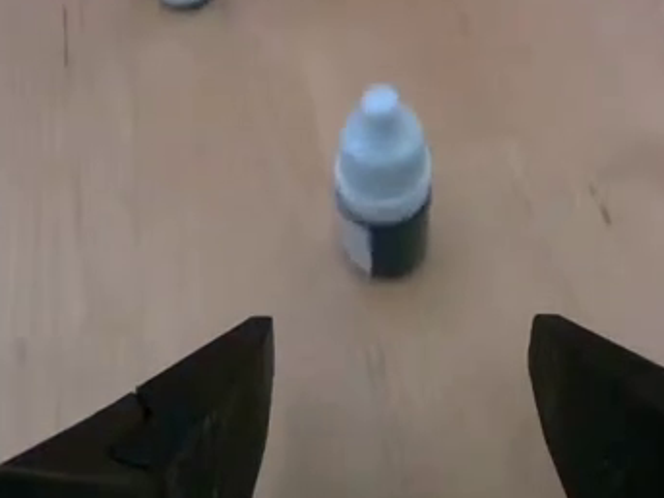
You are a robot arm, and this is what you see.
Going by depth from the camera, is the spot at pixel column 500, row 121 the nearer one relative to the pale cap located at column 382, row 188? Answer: No
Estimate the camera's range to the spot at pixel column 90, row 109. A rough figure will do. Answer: 17 centimetres
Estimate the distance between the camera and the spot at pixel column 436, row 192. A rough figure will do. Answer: 15 centimetres
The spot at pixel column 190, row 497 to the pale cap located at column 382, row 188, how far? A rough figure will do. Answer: 6 centimetres
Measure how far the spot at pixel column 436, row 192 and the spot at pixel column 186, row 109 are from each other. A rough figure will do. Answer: 7 centimetres
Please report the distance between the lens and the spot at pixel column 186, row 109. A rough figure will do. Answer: 17 centimetres
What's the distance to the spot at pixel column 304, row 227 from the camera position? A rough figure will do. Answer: 15 centimetres
